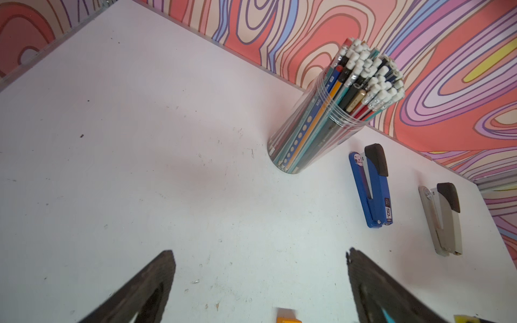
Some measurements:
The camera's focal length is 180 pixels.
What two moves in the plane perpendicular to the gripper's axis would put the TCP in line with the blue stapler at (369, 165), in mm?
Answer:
The gripper should go 217 mm to the right and 84 mm down.
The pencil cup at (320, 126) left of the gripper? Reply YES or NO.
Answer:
NO.
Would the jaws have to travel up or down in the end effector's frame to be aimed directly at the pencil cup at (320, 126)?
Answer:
For pointing at the pencil cup at (320, 126), the required vertical shift in the gripper frame is up.
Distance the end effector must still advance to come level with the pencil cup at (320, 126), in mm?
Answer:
154 mm from the fingertips.
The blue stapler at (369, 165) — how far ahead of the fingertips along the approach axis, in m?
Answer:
Estimated 0.252 m.
